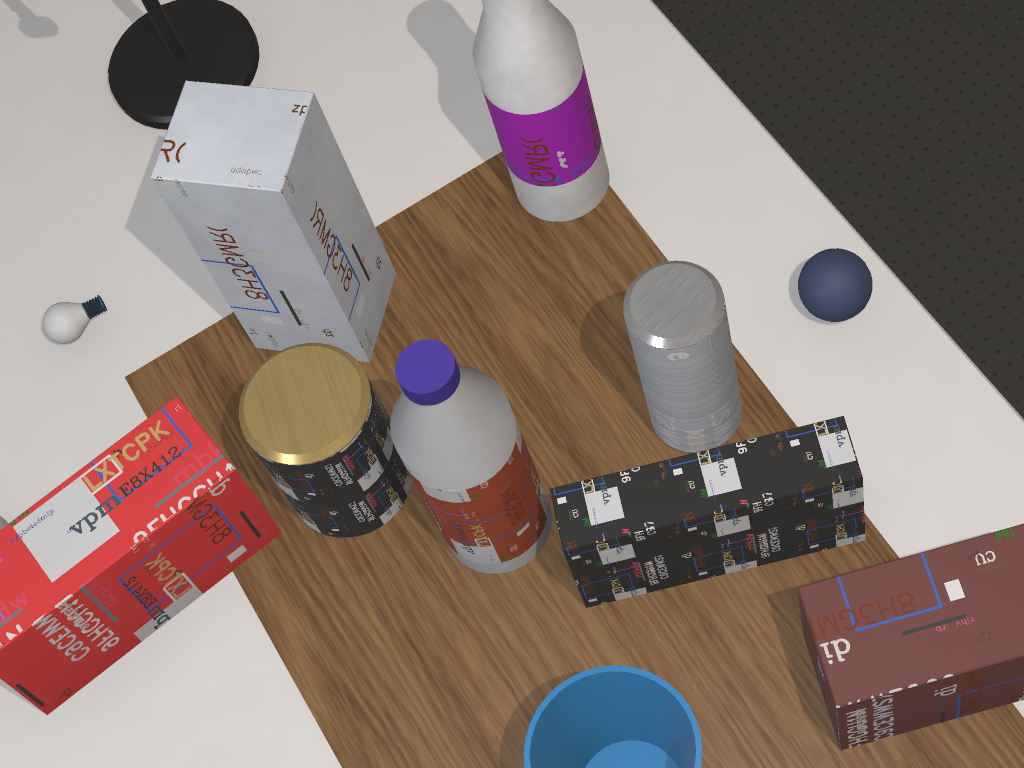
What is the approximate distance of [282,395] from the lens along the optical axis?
103.7 centimetres

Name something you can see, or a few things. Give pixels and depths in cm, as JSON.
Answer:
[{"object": "can", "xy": [684, 355], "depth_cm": 99.1}]

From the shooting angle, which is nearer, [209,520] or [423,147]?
[209,520]

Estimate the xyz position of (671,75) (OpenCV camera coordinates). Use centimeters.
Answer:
(10.2, -19.8, 122.4)

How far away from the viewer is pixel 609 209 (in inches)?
46.66

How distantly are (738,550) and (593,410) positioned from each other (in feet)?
0.45

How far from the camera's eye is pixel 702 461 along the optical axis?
1001 millimetres

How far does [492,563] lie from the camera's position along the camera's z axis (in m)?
1.07

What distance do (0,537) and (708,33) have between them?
3.921 ft

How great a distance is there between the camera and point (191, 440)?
1056mm

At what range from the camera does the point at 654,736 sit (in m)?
1.01

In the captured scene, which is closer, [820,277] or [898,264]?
[820,277]

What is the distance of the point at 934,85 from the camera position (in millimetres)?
1957

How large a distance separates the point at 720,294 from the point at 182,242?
0.40m

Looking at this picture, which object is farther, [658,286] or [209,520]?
[209,520]

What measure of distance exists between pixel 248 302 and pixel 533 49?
0.23m

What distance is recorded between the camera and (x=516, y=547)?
3.485ft

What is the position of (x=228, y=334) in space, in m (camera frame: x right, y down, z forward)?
(-0.177, -0.031, 1.193)
